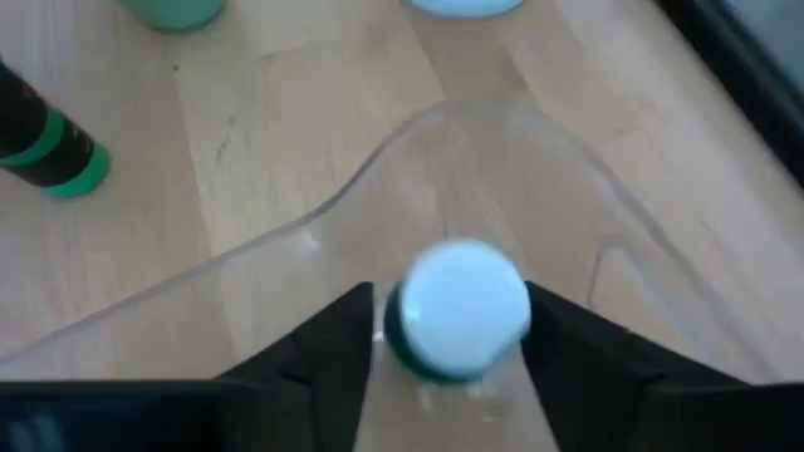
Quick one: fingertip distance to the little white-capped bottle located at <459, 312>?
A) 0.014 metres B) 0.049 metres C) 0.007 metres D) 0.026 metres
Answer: D
